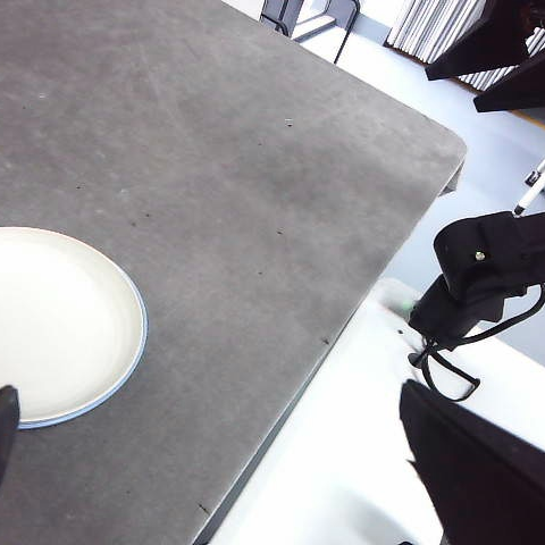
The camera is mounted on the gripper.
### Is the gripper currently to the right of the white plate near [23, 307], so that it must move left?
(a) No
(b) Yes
(b)

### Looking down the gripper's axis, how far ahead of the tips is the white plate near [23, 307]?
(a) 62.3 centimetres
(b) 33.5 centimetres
(b)

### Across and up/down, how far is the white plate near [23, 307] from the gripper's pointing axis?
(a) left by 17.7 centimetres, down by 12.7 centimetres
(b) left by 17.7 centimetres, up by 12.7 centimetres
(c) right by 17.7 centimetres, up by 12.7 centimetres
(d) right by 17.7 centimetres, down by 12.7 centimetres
(a)

